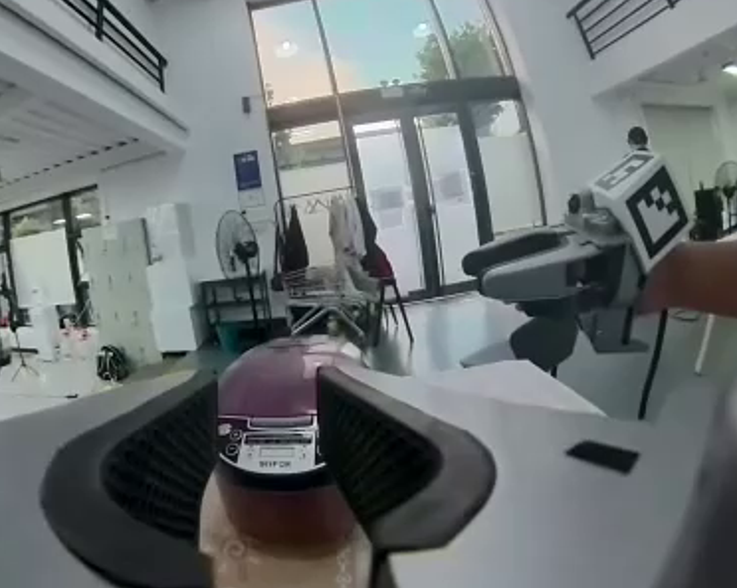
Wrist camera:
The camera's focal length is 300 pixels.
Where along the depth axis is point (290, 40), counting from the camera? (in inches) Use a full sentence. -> Relative to the camera, point (290, 40) sits at a depth of 119.6 in.
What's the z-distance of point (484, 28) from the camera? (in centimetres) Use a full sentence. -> The distance from the camera to point (484, 28) is 357.7 cm.
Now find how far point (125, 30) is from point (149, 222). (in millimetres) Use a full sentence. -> The estimated distance from point (125, 30) to point (149, 222) is 2301 mm.
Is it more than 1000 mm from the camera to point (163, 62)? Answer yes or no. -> yes
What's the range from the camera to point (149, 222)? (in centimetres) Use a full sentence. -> Seen from the camera, point (149, 222) lies at a depth of 267.4 cm.
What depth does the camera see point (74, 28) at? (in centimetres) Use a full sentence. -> From where the picture was taken, point (74, 28) is about 78.9 cm away.
